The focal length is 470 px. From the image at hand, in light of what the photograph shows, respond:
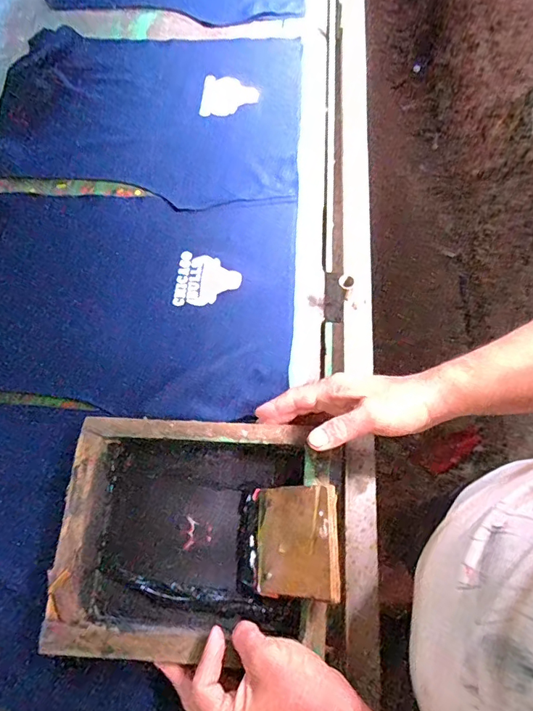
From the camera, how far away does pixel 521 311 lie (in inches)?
45.50

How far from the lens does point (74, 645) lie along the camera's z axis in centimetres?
42.7

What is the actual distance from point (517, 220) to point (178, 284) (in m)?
0.992

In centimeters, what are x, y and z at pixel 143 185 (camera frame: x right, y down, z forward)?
(-18.1, -25.0, 69.9)

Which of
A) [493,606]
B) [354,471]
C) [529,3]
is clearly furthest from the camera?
[529,3]

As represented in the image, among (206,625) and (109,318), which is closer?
(206,625)

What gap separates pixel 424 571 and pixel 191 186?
57.3 cm

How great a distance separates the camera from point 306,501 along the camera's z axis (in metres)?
0.455

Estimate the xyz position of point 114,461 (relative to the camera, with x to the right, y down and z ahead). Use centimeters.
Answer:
(-16.7, 11.6, 51.1)

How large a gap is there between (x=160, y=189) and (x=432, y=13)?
5.753ft

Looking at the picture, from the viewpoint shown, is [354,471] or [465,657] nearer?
[465,657]

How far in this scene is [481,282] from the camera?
1377 millimetres

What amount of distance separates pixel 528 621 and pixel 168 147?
72.0cm

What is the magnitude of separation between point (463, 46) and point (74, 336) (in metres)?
1.720

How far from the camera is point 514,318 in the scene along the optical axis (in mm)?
1181

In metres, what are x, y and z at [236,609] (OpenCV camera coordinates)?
(-0.030, 0.259, 0.472)

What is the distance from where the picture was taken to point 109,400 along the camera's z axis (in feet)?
1.870

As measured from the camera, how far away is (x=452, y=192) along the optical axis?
5.402 feet

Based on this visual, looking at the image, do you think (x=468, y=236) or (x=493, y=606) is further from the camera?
(x=468, y=236)

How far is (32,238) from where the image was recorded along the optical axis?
2.216 feet

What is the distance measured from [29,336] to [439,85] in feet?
6.255

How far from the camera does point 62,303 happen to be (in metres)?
0.638

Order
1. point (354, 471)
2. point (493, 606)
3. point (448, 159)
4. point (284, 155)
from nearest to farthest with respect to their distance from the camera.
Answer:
point (493, 606), point (354, 471), point (284, 155), point (448, 159)
